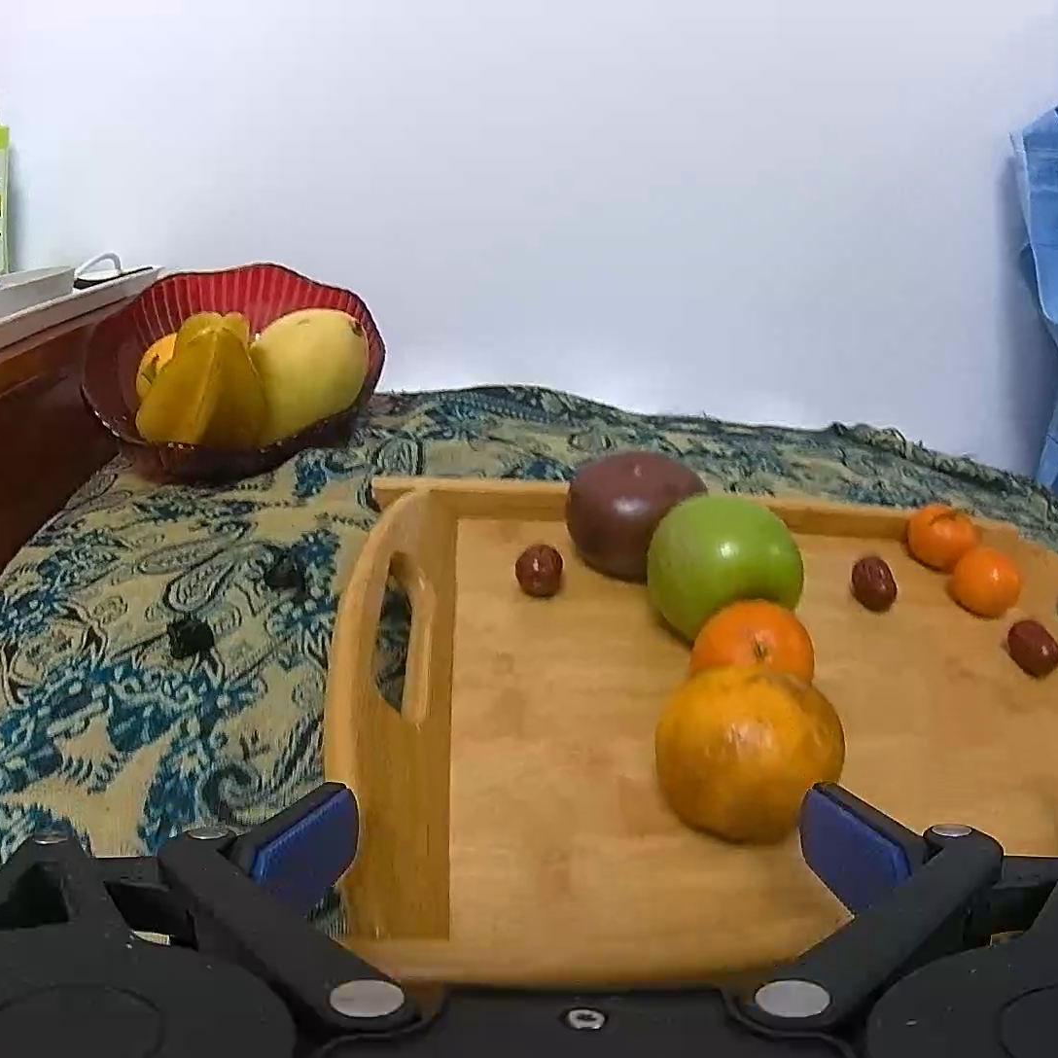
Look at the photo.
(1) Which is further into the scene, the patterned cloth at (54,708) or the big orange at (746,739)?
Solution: patterned cloth
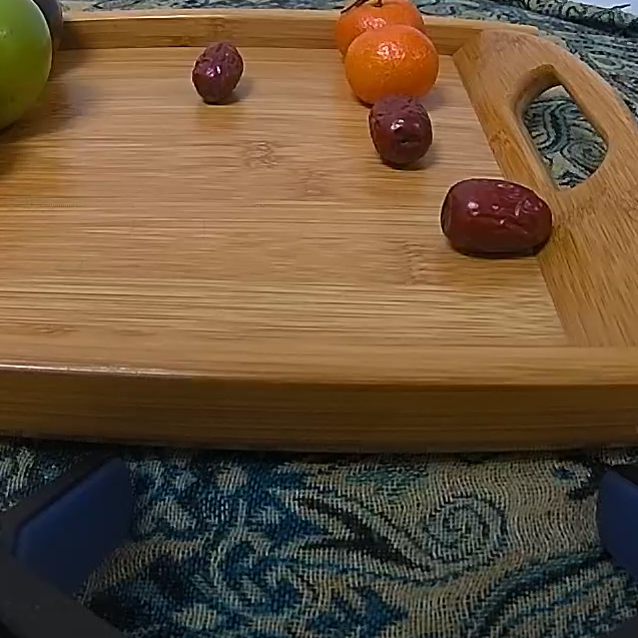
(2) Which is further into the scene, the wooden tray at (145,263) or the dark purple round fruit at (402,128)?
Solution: dark purple round fruit
